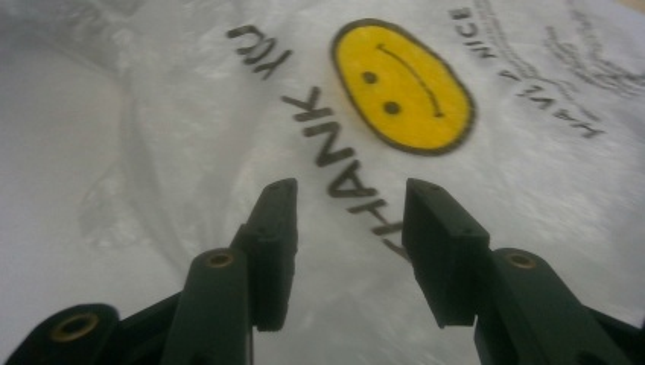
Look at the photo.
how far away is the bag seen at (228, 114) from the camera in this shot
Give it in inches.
roughly 9 in
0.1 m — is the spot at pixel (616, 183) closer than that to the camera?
no
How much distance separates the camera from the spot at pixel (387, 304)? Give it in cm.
roughly 16 cm
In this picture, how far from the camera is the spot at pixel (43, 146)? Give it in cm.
roughly 20 cm
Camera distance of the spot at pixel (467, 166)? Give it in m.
roughly 0.21 m
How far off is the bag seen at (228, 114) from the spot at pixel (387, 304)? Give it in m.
roughly 0.15 m
